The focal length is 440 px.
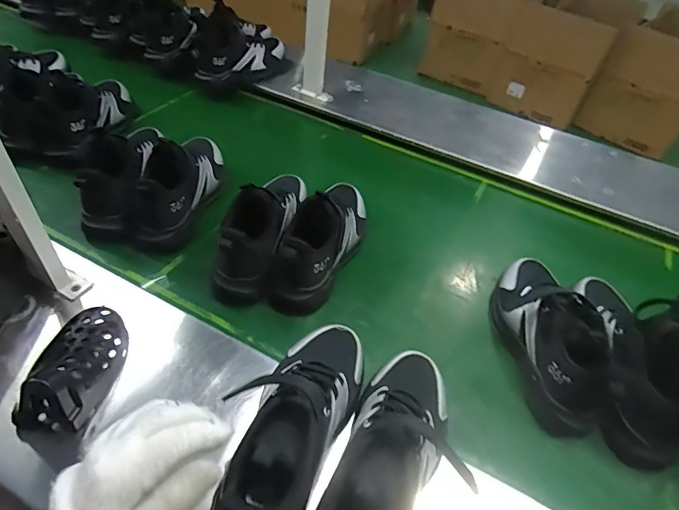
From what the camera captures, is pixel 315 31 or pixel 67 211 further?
pixel 315 31

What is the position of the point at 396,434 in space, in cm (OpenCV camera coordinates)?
(4.9, 15.4, 37.2)

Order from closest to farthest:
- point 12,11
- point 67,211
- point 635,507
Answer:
point 635,507
point 67,211
point 12,11

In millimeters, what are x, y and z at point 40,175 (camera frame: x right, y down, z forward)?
(-513, -136, 745)

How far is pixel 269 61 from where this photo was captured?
3.241 ft

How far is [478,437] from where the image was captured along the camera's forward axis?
55.5 centimetres

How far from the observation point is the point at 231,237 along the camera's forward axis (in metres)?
0.54

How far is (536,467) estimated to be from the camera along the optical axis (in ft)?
1.71

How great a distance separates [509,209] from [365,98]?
40.6 cm

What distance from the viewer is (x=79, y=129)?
731 millimetres

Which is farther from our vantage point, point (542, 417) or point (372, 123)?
point (372, 123)

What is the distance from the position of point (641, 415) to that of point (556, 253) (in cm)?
35.1

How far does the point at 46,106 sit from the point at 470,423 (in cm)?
79.5

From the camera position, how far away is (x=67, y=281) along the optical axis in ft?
1.76

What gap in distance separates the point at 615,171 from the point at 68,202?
103.6 centimetres

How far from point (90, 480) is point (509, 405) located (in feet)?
1.55

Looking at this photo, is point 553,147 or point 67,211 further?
point 553,147

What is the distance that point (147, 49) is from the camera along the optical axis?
0.98 meters

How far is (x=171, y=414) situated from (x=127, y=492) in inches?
2.18

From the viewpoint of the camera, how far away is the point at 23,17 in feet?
3.87

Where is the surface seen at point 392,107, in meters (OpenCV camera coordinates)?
(0.117, -0.324, 0.971)

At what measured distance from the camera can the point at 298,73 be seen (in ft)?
3.38

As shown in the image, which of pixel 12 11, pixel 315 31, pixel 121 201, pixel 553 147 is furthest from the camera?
pixel 12 11
